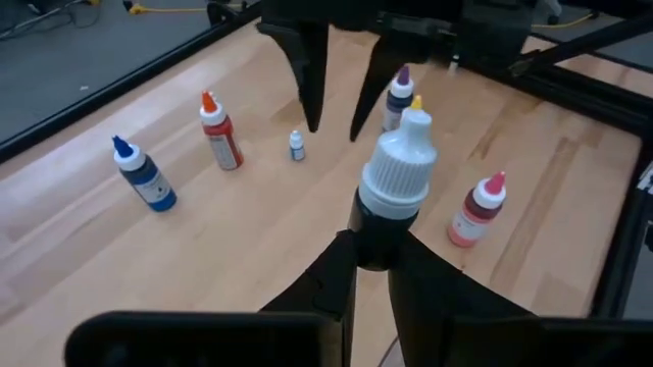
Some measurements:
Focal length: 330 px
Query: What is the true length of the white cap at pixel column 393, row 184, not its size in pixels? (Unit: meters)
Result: I'd guess 0.028 m.
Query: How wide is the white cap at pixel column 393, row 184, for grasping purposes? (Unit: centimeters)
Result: Somewhere near 1.5 cm.
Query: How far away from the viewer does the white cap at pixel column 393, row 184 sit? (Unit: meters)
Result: Roughly 0.081 m.
